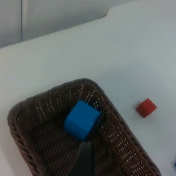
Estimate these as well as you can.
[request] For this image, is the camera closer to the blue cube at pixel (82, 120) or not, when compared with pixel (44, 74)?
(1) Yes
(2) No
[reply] (1) Yes
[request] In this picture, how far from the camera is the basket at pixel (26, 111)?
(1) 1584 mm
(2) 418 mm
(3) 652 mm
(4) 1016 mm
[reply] (2) 418 mm
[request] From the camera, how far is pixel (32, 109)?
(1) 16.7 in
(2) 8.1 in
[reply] (1) 16.7 in
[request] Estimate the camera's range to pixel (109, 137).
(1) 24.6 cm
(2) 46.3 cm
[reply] (2) 46.3 cm
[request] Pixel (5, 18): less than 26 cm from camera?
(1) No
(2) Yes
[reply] (1) No
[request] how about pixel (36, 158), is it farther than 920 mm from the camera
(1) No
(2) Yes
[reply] (1) No
